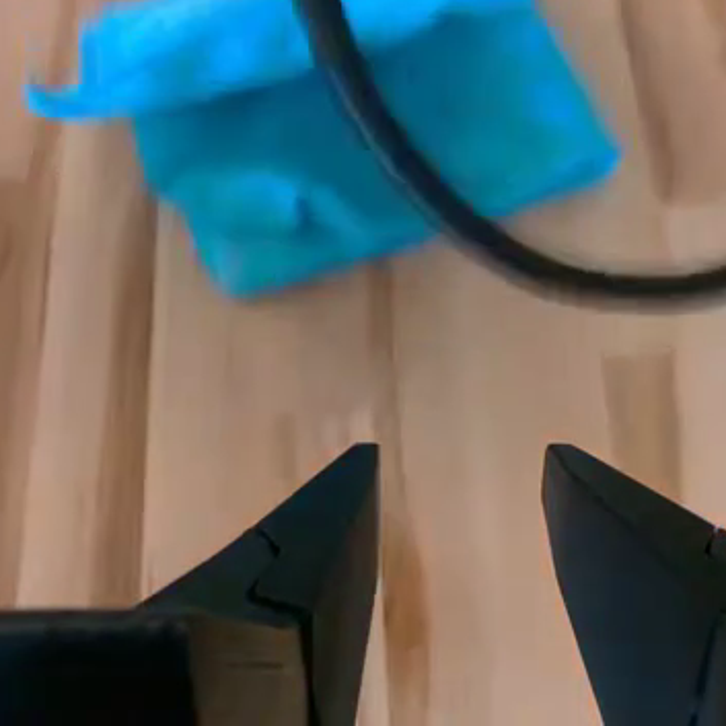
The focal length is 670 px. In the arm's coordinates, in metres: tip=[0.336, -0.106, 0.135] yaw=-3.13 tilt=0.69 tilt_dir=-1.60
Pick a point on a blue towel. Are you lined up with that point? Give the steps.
Blue towel: at (258, 161)
Where the gripper would land if it went straight down: (429, 546)
Offset right in the image ≈ -0.072 m
Offset up in the image ≈ 0.159 m
Image right, in the arm's axes = (cos(yaw), sin(yaw)) = (cos(-3.13), sin(-3.13)) = (-1.000, -0.012)
Image up, in the arm's axes = (-sin(yaw), cos(yaw)) = (0.012, -1.000)
Move = offset right × image right + offset up × image up = -0.072 × (-1.000, -0.012) + 0.159 × (0.012, -1.000) = (0.074, -0.158) m
Goal = tip + move = (0.336, -0.106) + (0.074, -0.158) = (0.410, -0.264) m
Length of the move = √(0.074² + (-0.158)²) = 0.174 m
Lined up (within 0.02 m)? 0.174 ≥ 0.02, so no
